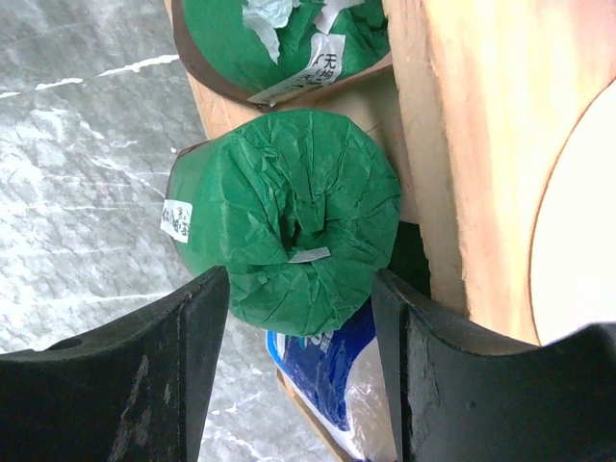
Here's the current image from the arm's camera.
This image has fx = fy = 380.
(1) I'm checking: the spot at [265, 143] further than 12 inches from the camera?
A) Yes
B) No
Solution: B)
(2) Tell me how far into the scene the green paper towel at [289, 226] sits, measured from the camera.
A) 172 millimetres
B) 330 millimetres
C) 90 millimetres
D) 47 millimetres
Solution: A)
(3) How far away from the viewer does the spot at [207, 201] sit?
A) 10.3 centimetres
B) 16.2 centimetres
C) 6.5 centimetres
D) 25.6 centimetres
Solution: B)
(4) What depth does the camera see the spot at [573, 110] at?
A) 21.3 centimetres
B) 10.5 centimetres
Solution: B)
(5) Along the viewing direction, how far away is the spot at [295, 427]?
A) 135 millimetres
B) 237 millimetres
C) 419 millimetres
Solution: C)
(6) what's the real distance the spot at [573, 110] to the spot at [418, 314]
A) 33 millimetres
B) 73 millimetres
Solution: B)
